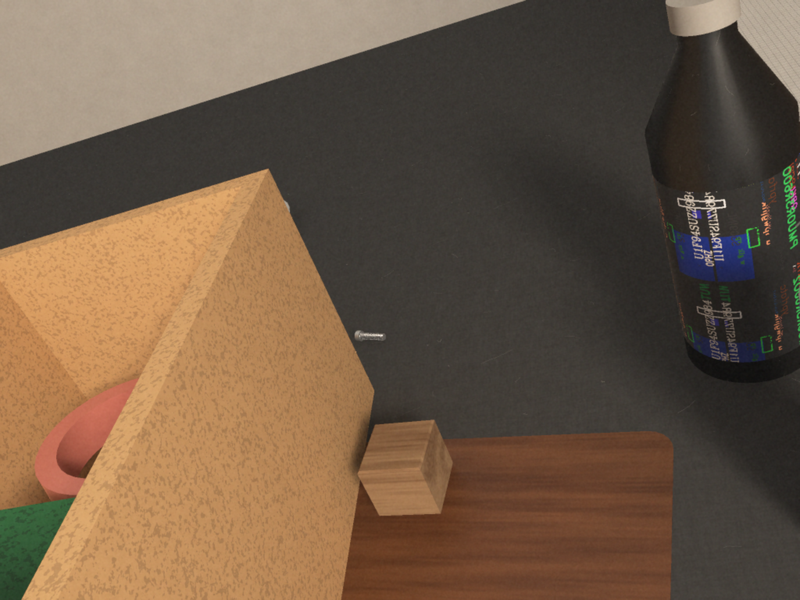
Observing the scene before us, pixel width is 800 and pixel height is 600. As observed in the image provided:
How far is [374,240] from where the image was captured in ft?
2.347

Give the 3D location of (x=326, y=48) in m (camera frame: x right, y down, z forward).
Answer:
(-0.325, -1.110, 3.535)

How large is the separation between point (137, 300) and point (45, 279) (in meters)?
0.056

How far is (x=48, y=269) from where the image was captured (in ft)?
1.590

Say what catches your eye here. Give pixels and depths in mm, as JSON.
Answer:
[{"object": "block", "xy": [406, 468], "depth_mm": 414}]

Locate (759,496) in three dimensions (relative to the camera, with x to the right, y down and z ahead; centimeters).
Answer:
(16.7, 9.1, 37.3)

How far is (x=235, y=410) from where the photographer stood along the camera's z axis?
34.7 centimetres

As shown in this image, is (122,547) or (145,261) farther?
(145,261)

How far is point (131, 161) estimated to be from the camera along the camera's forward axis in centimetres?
118.8

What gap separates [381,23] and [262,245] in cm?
332.7

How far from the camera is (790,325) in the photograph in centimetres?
41.0

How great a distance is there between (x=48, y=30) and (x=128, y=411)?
3502 millimetres

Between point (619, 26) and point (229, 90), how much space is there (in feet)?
9.387

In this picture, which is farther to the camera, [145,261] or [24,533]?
[145,261]

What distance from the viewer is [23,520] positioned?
0.365m

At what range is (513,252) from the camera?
61.9 cm

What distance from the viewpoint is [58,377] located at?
522mm

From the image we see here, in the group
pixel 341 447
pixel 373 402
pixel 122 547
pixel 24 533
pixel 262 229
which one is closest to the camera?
pixel 122 547
